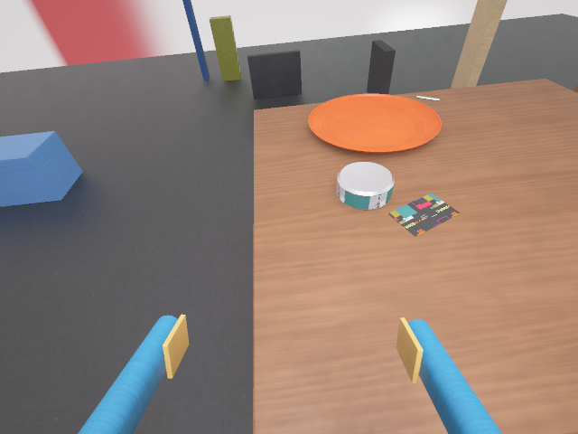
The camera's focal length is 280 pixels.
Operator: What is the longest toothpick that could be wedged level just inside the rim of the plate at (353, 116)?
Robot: ~263 mm
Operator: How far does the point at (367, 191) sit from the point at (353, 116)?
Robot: ~314 mm
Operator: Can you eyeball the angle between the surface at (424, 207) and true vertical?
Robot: ~90 degrees
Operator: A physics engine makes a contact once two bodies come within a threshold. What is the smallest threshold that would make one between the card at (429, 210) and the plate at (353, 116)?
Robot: ~104 mm
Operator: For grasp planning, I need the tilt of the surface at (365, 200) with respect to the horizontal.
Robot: ~89 degrees
